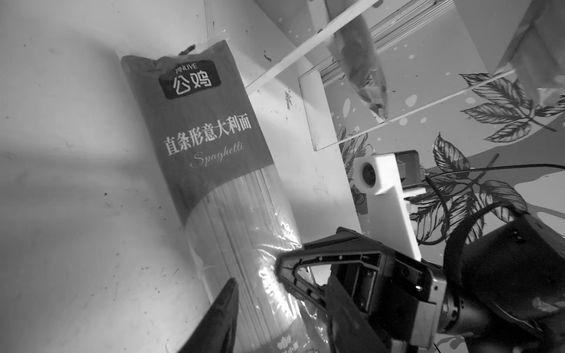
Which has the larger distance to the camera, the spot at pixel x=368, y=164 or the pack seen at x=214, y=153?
The spot at pixel x=368, y=164
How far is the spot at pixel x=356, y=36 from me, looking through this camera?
17.9 centimeters
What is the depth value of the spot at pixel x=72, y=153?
14.2 centimeters
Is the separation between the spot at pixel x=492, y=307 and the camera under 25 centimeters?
Yes
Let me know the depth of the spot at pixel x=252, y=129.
15.9 centimeters
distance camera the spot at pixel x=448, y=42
56.8 centimeters
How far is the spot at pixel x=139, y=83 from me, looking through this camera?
14.5 centimeters
